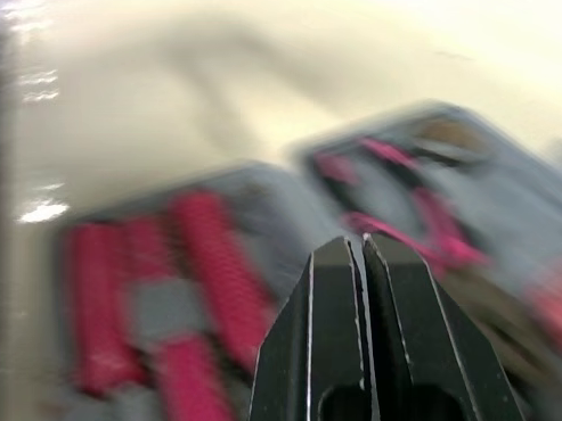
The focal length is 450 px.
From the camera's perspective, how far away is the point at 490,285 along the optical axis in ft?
0.57

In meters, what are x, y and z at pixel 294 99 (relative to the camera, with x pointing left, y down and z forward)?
(-0.010, -0.077, 0.316)

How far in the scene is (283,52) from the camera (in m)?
0.37

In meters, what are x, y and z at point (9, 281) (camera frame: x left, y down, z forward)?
(0.131, 0.035, 0.225)

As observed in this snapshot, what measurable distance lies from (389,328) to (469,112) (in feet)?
0.82

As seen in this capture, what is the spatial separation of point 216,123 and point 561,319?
23.1 centimetres

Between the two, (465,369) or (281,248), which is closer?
(465,369)

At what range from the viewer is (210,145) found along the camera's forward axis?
286mm

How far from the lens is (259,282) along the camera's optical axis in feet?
0.63

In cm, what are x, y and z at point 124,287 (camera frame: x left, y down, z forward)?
(6.6, 3.3, 19.6)

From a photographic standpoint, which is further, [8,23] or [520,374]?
[8,23]

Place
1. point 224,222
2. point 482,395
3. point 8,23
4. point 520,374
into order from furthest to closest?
point 8,23 → point 224,222 → point 520,374 → point 482,395

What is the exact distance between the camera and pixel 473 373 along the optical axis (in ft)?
0.19

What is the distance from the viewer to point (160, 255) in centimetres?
20.9

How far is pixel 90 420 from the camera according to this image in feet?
0.52

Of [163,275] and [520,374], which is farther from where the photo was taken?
[163,275]

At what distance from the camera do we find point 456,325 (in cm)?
6.4

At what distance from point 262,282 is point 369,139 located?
0.11 metres

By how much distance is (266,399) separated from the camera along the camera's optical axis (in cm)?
5.8

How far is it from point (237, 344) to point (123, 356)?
4.4cm

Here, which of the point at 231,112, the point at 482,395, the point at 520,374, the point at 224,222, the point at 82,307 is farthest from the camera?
the point at 231,112

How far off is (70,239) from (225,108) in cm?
14.2
